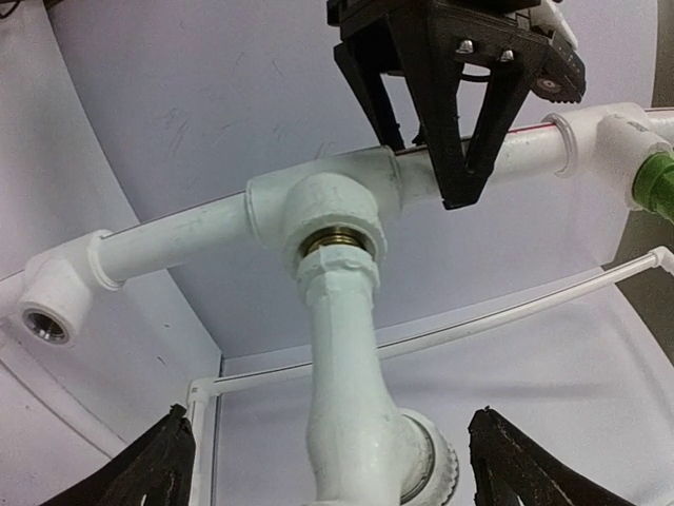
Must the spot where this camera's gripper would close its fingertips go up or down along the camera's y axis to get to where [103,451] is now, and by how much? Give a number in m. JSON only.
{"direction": "down", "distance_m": 0.161}

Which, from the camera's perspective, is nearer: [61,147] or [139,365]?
[61,147]

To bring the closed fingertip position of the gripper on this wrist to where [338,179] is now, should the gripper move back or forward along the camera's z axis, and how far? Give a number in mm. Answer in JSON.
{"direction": "forward", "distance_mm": 43}

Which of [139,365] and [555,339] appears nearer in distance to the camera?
[139,365]

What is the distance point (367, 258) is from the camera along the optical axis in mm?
116

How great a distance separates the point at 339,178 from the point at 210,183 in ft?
1.40

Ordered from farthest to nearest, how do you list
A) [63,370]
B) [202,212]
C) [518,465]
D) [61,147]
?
1. [61,147]
2. [63,370]
3. [202,212]
4. [518,465]

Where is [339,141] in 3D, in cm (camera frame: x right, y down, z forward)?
(1.5, -16.0, 50.5)

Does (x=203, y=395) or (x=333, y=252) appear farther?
(x=203, y=395)

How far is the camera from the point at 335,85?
1.493 feet

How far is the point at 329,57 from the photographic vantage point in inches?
16.92

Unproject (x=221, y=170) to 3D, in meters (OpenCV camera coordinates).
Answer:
(-0.157, -0.122, 0.506)

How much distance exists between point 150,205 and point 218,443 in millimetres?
445

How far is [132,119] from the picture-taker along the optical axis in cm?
43.9

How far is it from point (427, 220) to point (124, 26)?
0.56m

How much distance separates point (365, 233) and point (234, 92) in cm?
40.5

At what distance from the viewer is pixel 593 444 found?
1.463 feet

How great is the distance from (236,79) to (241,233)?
36.6 centimetres

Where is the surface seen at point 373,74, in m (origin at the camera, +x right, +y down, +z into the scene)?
(0.019, -0.079, 0.146)

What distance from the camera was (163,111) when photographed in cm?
44.2

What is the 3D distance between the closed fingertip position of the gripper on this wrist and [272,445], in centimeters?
58.1

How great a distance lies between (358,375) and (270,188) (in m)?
0.09

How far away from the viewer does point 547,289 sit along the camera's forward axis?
735mm

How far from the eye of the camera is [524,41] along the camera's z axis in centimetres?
10.4

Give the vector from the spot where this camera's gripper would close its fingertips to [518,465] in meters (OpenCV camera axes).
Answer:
(0.043, -0.001, -0.026)

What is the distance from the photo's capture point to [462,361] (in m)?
0.65

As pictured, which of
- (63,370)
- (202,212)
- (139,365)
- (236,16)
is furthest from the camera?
(139,365)
